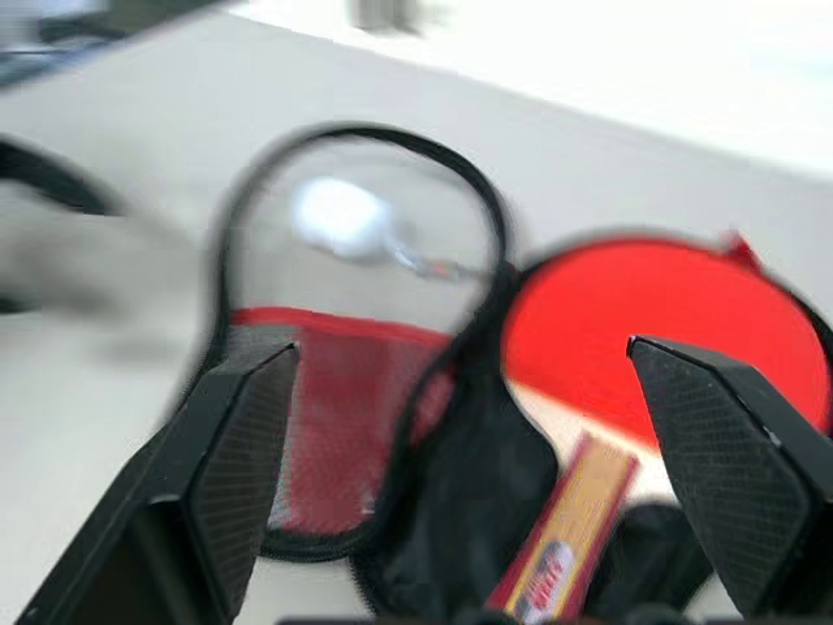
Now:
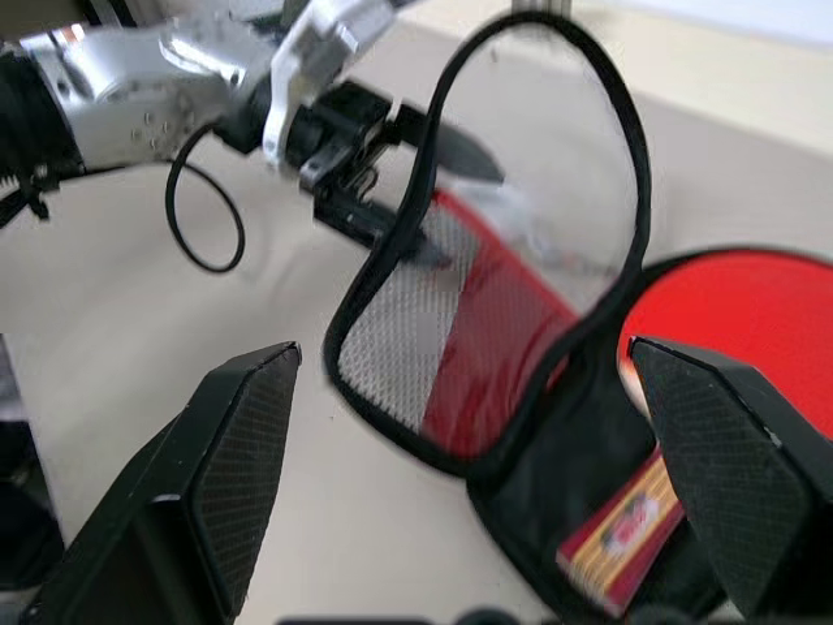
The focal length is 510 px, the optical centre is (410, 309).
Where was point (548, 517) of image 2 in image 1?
[453, 585]
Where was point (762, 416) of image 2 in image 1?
on the gripper
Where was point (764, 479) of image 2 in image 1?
on the gripper
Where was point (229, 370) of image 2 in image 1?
on the gripper
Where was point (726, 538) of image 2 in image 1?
on the gripper
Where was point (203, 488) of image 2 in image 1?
on the gripper
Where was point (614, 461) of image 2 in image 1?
[518, 499]
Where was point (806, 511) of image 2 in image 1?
on the gripper
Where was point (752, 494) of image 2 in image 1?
on the gripper
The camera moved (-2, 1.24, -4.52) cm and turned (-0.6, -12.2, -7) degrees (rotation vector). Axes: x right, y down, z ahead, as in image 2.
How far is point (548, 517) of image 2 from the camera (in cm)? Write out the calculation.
In image 1: (453, 585)
Lens distortion: small
With the camera's turn undone = (453, 585) rotated by (0.6, 12.2, 7) degrees = (530, 597)
Parallax in y = 597 - 517 = 80 px
Pixels from centre = 597 - 309 = 288 px
Depth = (focal length * move down - pixels from centre * move ahead) / parallax = (510 * 1.24 - 288 * (-4.52)) / 80 = (632.4 - (-1301.76)) / 80 = 1934.16 / 80 = 24.2 cm
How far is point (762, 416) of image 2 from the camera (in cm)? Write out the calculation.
In image 1: it moves with the camera, so can't triangulate
Depth: about 6.9 cm
